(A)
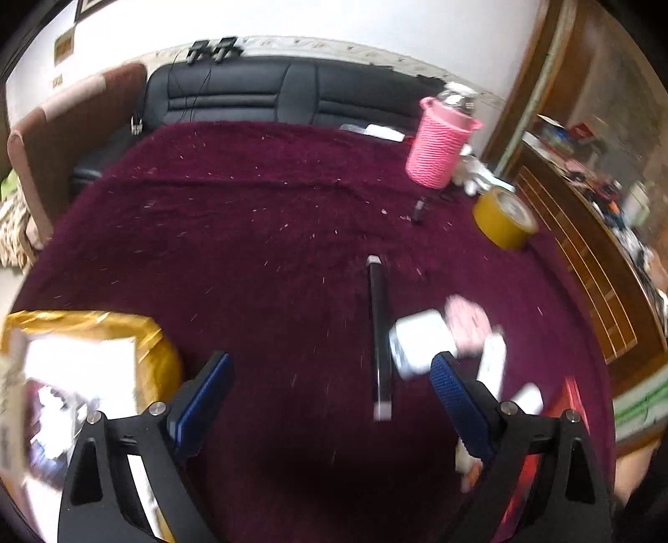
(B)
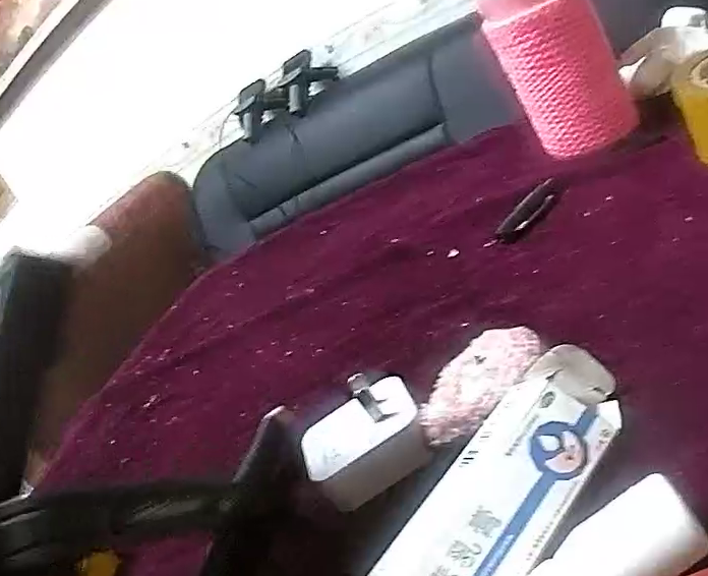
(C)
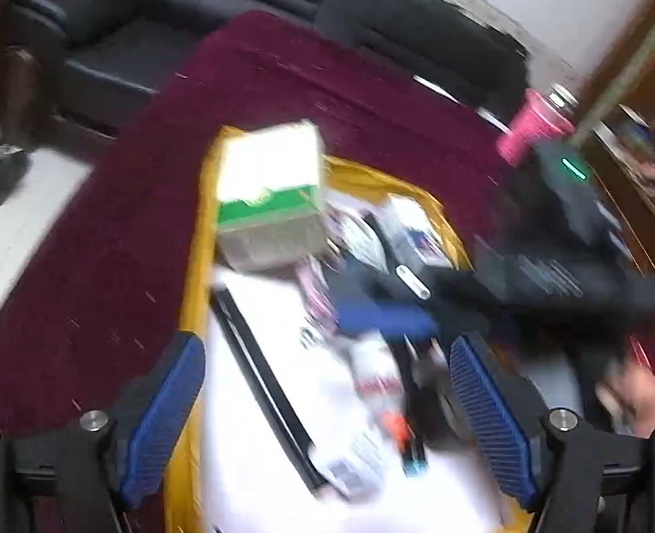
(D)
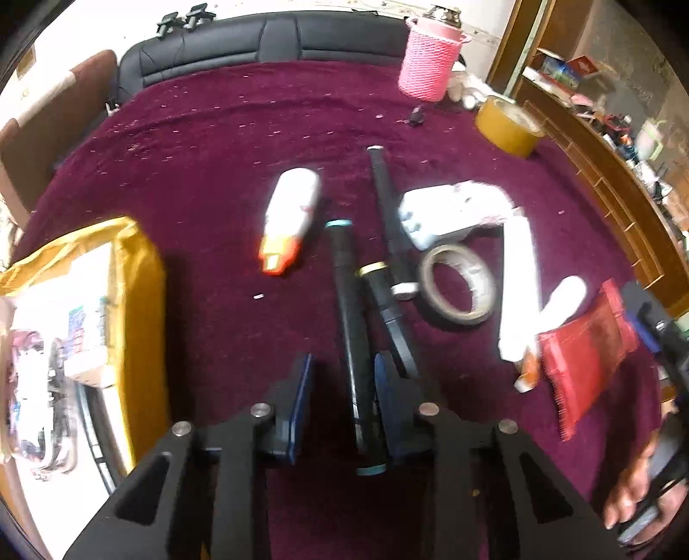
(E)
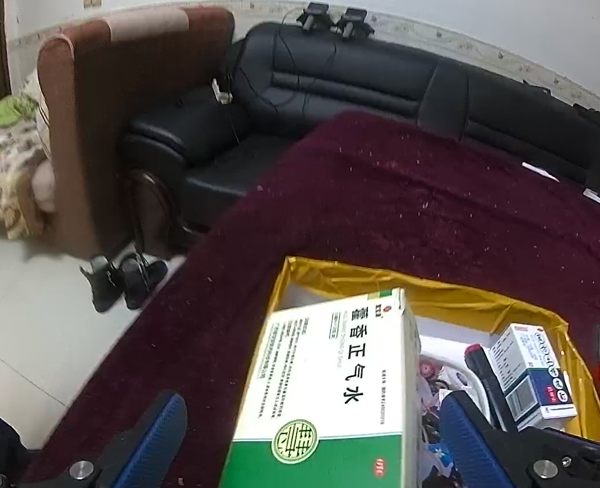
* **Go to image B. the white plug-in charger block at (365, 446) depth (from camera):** 0.234m
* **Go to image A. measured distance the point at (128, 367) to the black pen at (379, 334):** 0.183m
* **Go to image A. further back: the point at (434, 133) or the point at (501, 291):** The point at (434, 133)
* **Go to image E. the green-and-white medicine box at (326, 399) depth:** 0.127m
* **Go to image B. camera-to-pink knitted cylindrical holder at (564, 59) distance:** 0.400m
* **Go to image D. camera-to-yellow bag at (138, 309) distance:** 0.091m
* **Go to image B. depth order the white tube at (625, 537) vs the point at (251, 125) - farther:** The point at (251, 125)
